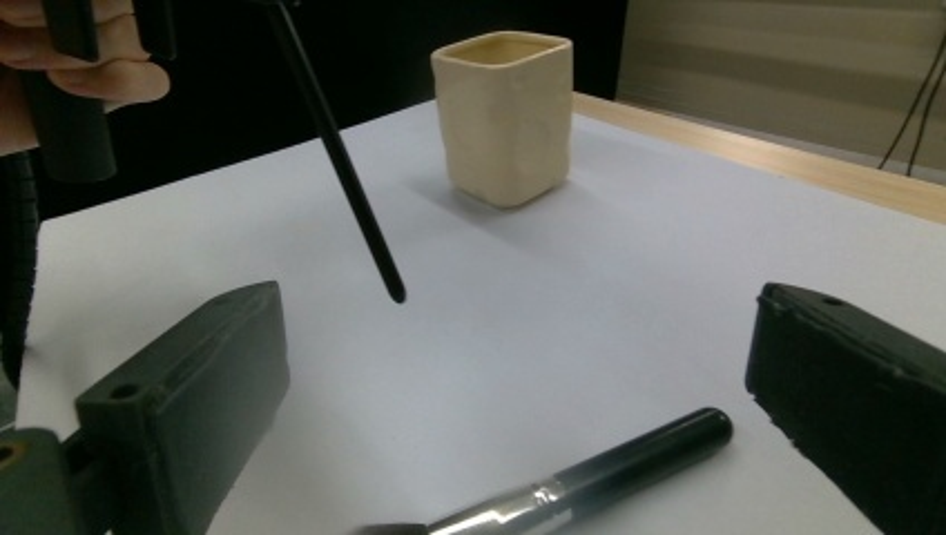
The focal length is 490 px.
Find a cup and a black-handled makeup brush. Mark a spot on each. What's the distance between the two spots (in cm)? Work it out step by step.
Cup: pixel (503, 70), depth ≈ 30.5 cm
Black-handled makeup brush: pixel (536, 507), depth ≈ 17.3 cm
Difference across the image ≈ 21.0 cm
Depth difference = 30.5 - 17.3 = 13.2 cm
Straight-line distance = √(difference across the image² + depth difference²) = √(21.0² + 13.2²) = 24.8 cm
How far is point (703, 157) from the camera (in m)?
0.407
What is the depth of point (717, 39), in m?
1.337
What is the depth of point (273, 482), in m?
0.209
